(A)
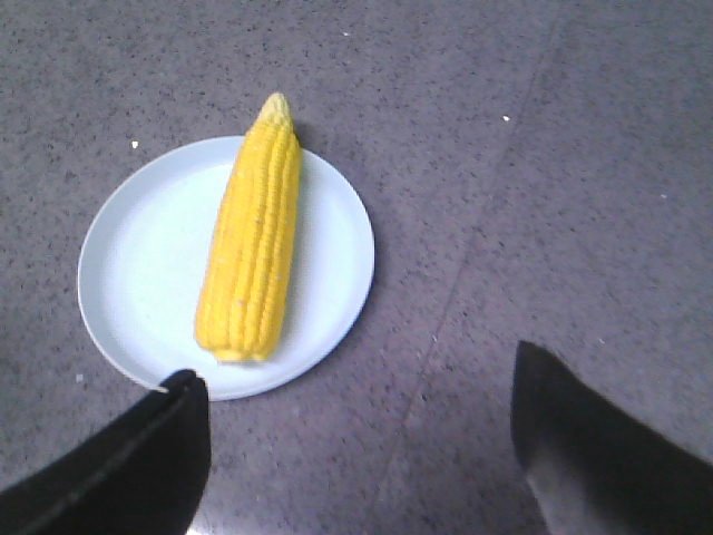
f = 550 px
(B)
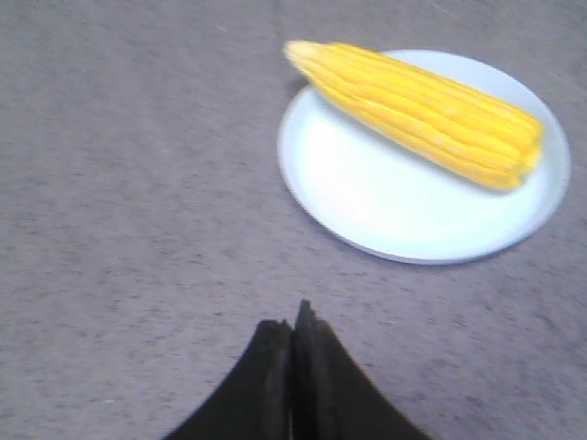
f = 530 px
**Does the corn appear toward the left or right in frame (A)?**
left

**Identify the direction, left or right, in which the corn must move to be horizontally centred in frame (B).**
left

